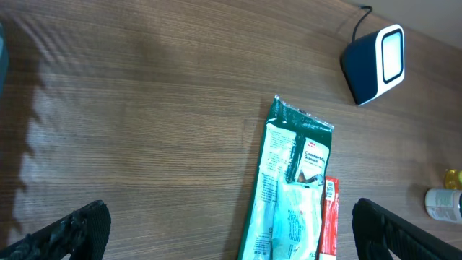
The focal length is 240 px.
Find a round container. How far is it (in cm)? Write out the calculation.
Location: (443, 199)
Endpoints: (443, 189), (443, 220)
Apparent size = 220 - 189 = 31 px
True size: about 6.3 cm
Distance = focal length * true size / apparent size = 240 * 6.3 / 31 = 48.8 cm
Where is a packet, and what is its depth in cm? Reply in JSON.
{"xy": [284, 206], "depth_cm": 32.0}
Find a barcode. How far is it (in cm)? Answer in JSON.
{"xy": [329, 183], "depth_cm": 39.4}
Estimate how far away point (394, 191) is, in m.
0.470
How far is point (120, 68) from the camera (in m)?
0.293
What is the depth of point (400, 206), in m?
0.470
